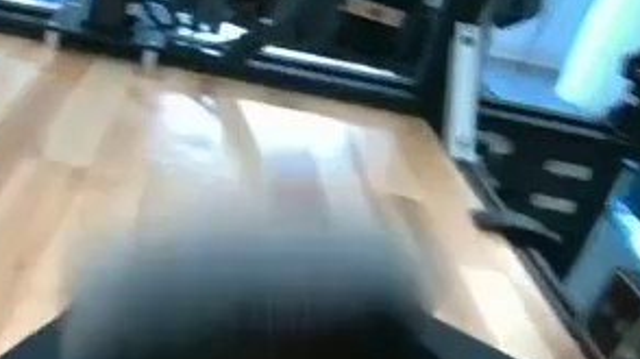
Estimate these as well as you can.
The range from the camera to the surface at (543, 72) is 4.81 metres.
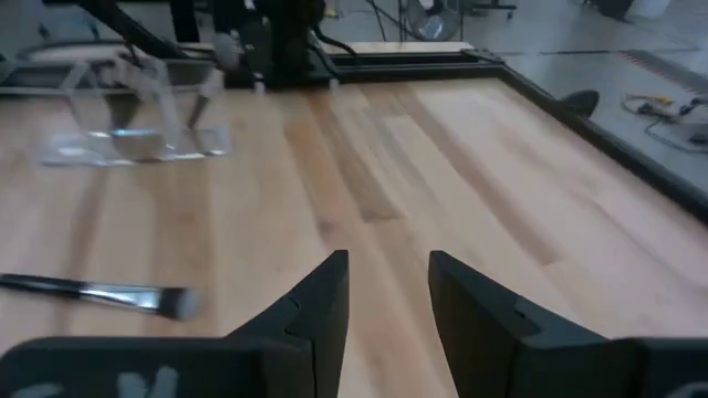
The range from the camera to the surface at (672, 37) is 4.10 metres.
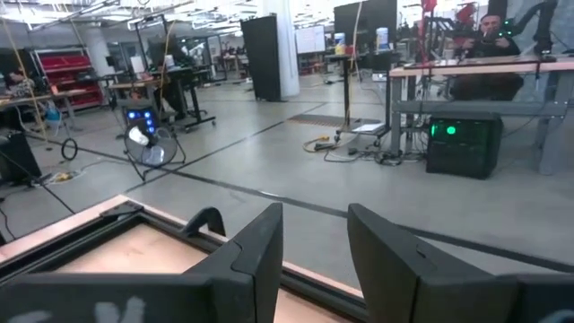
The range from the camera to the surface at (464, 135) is 2.38 metres.
